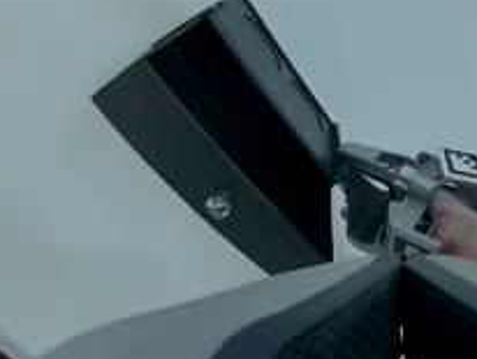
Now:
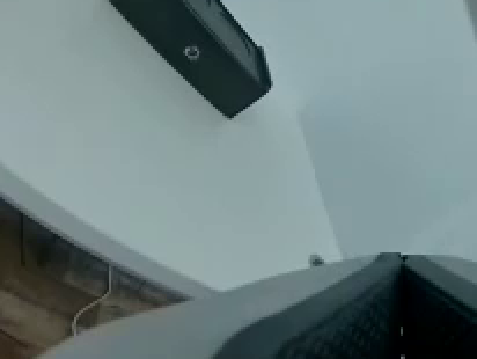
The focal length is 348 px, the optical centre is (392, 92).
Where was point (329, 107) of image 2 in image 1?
hidden
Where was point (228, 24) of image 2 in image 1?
[297, 93]
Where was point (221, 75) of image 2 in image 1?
[282, 154]
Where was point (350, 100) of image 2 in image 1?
hidden
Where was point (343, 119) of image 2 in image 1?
hidden
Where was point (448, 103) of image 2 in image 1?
out of view
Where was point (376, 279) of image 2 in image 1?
on the gripper
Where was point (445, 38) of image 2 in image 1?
out of view
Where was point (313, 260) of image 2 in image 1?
out of view
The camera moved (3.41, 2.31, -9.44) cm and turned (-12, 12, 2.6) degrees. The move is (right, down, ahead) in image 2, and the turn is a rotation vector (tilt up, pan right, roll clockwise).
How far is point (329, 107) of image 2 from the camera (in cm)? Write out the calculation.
In image 1: hidden, so can't triangulate
Depth by eye ≈ 90.1 cm
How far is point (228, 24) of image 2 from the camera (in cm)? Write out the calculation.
In image 1: (297, 93)
Lens distortion: too large to triangulate
Depth by eye ≈ 48.5 cm
